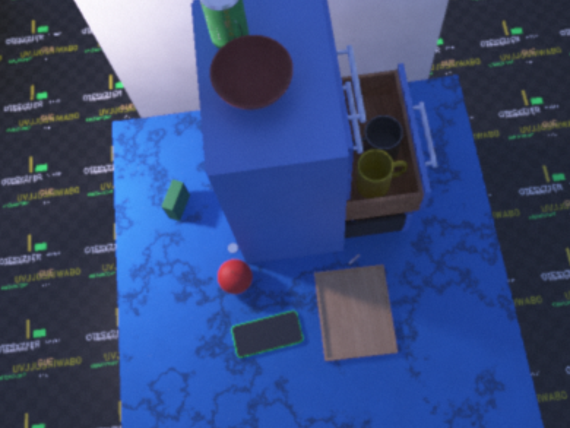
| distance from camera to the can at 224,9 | 1.04 metres |
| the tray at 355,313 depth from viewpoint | 1.51 metres |
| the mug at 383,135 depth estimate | 1.49 metres |
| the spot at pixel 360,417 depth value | 1.44 metres |
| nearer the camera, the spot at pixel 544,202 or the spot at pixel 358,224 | the spot at pixel 358,224 |
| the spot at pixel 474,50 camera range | 2.53 metres |
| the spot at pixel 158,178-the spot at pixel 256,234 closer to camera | the spot at pixel 256,234 |
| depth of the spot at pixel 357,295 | 1.52 metres |
